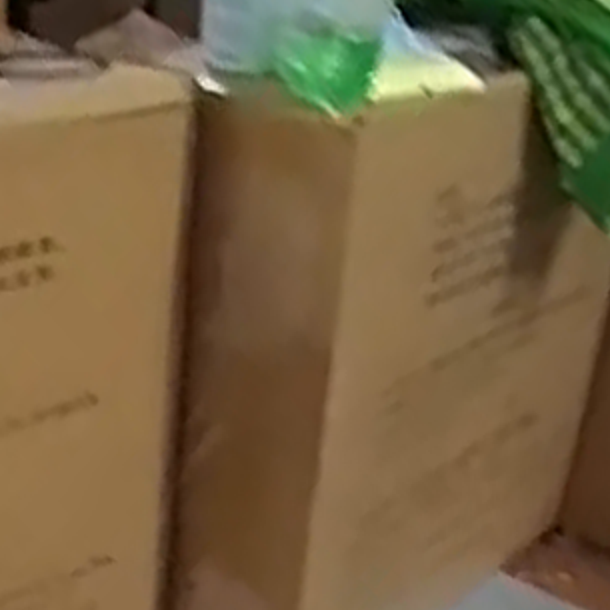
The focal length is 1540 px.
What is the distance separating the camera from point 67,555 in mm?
622

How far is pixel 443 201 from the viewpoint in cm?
64.3

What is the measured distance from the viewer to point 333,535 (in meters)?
0.652

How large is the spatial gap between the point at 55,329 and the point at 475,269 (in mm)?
203

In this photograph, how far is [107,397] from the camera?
606mm

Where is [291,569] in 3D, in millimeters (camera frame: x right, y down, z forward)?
(-6, 112, 648)

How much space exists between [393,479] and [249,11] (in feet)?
0.701

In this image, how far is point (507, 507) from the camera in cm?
81.8

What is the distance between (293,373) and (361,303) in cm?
3.9

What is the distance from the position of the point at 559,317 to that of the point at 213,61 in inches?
9.85

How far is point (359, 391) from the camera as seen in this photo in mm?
627

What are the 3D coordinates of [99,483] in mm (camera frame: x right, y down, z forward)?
(-84, 73, 623)

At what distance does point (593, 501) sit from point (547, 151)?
10.63 inches

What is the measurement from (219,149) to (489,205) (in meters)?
0.132

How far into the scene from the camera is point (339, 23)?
60.8cm

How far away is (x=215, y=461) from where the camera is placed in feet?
2.137

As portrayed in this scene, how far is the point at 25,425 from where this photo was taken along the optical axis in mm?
580

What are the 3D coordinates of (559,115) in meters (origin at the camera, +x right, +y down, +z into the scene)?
(0.109, -0.081, 0.688)
